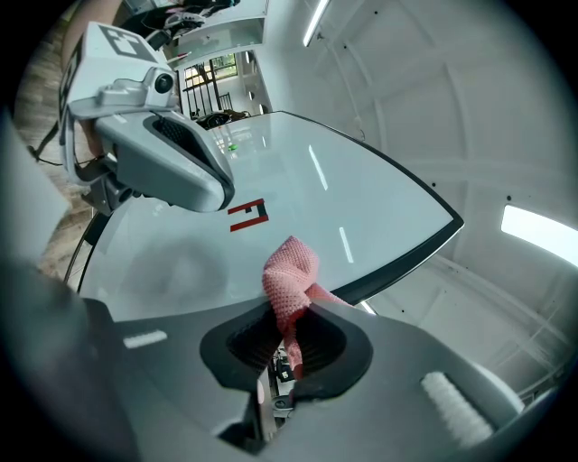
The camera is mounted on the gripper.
closer one? the spot at 295,257 / the spot at 281,106
the spot at 295,257
How far from the camera would you say the spot at 341,122 is?
approx. 270.8 cm
what depth is the spot at 229,210 at
approx. 19.1 cm
Tell me how far into the scene the spot at 400,308 sits, measured from the camera.
approx. 223.9 cm
Tell me the distance from the camera to the spot at 383,161.
approx. 24.8 cm
How much distance separates the camera from the spot at 228,253?
approx. 14.8 cm
What is the direct line distance between the spot at 295,257 and the spot at 229,210?
approx. 13.3 cm
